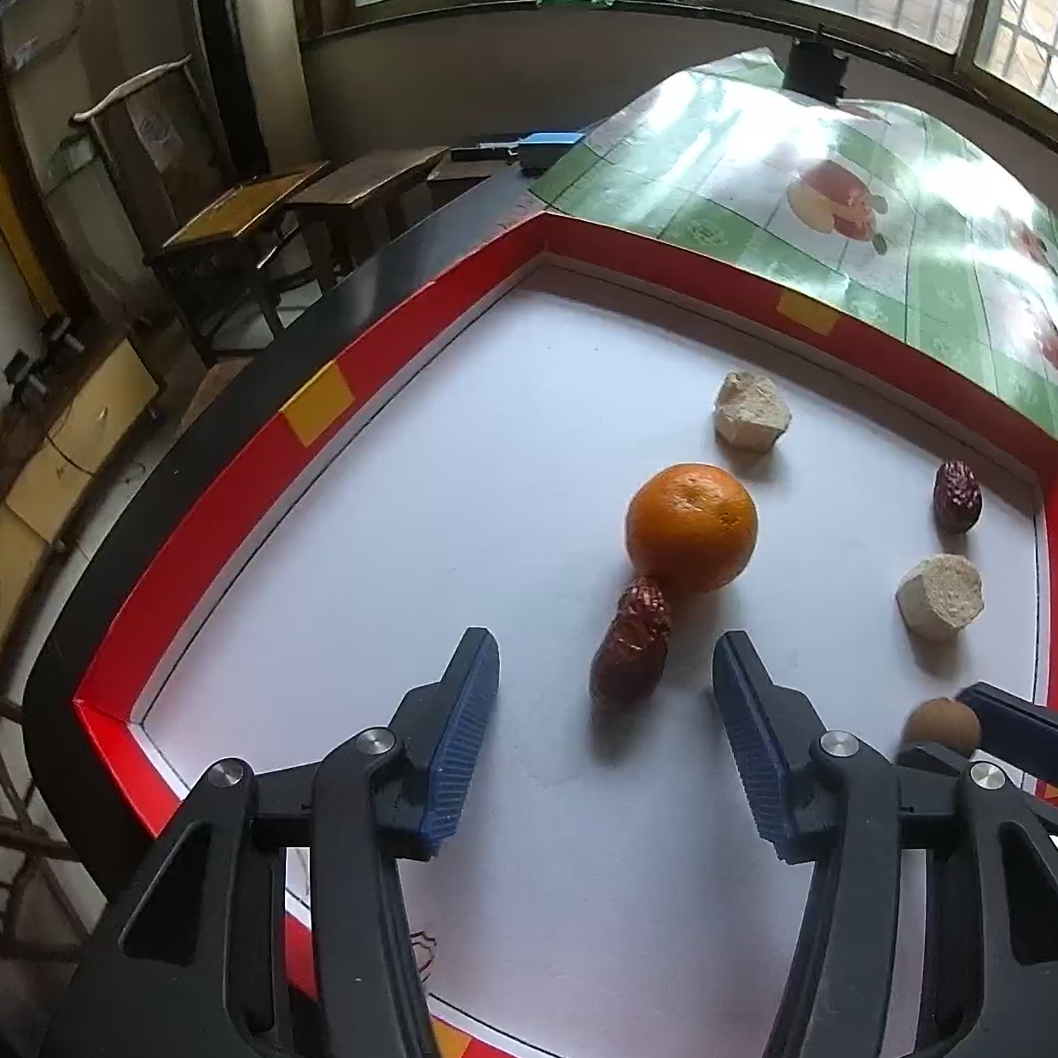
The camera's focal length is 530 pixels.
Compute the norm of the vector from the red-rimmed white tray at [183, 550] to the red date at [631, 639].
Measured point to point, the red-rimmed white tray at [183, 550] and the red date at [631, 639] are 129 mm apart.
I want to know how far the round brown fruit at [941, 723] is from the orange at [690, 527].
From the round brown fruit at [941, 723] to the orange at [690, 527] it is 83 mm.
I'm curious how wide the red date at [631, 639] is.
For the red date at [631, 639], the width is 15 mm.
